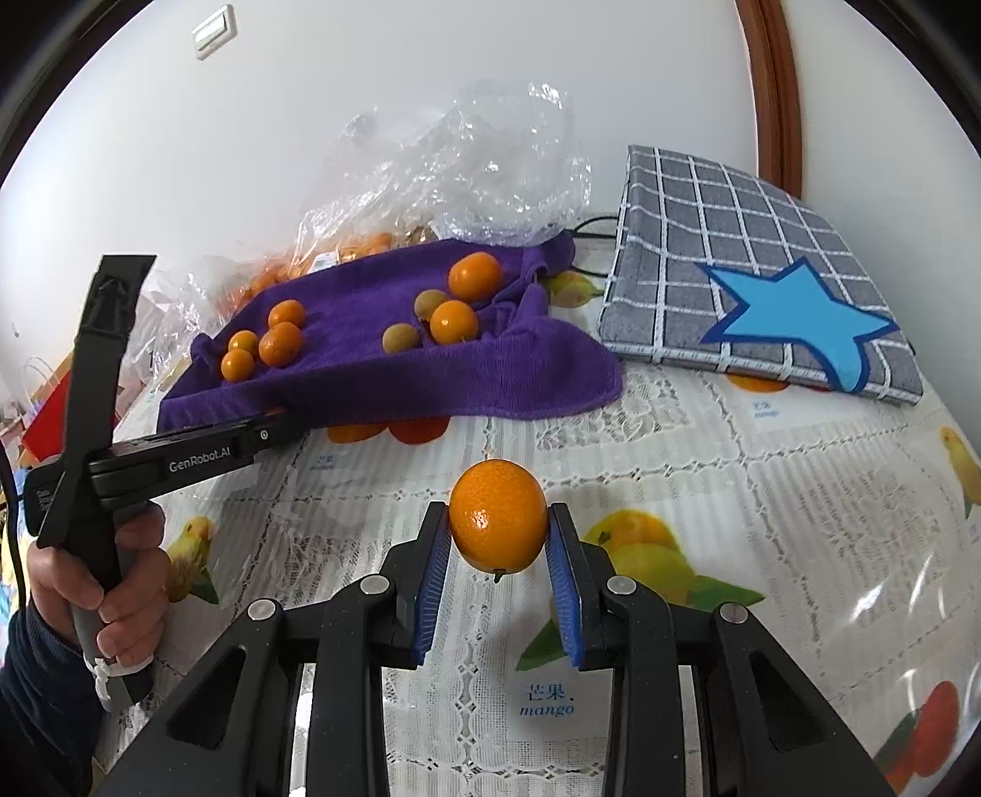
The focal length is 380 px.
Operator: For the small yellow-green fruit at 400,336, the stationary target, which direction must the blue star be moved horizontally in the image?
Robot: left
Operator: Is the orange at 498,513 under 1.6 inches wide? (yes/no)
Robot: yes
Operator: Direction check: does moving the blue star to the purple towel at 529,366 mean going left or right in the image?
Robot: left
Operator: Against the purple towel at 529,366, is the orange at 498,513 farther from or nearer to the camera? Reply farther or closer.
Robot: closer
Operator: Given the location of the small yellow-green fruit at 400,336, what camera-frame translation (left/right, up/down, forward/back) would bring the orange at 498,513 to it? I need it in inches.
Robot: left: 2.6 inches, then up: 3.2 inches, then forward: 5.6 inches
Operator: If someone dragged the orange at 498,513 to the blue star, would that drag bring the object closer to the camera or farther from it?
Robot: farther
